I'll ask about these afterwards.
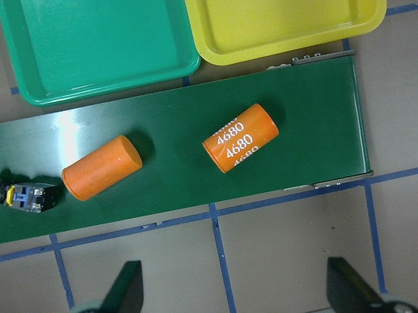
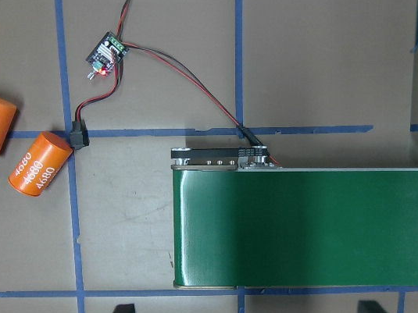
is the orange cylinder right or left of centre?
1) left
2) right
1
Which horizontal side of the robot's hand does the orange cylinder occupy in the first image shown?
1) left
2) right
1
